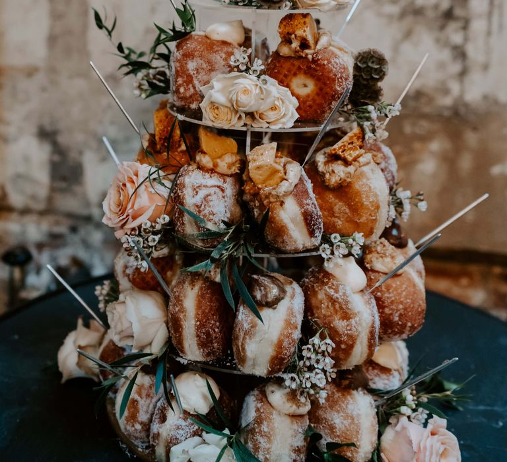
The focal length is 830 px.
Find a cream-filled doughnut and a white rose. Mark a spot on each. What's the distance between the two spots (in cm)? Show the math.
Cream-filled doughnut: pixel (350, 189), depth ≈ 74.7 cm
White rose: pixel (138, 320), depth ≈ 77.2 cm
Gap across the image ≈ 22.8 cm
Depth gap = 77.2 - 74.7 = 2.5 cm
Distance = sqrt(gap across the image^2 + depth gap^2) = sqrt(22.8^2 + 2.5^2) = 22.9 cm
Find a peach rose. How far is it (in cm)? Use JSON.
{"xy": [134, 198], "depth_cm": 74.4}
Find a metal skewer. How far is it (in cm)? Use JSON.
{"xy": [416, 380], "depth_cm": 74.5}
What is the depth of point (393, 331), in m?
0.79
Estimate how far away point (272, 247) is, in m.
0.73
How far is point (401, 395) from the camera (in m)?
0.79
